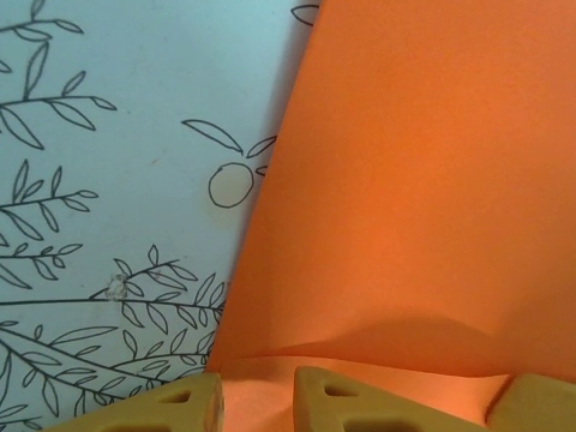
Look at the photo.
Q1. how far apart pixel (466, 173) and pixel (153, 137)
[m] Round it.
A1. The actual distance between pixel (466, 173) and pixel (153, 137) is close to 0.07 m.

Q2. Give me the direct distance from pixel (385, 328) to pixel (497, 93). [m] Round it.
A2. The real-world distance between pixel (385, 328) and pixel (497, 93) is approximately 0.06 m.

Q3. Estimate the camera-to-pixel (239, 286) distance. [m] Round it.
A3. Relative to the camera, pixel (239, 286) sits at a depth of 0.09 m.

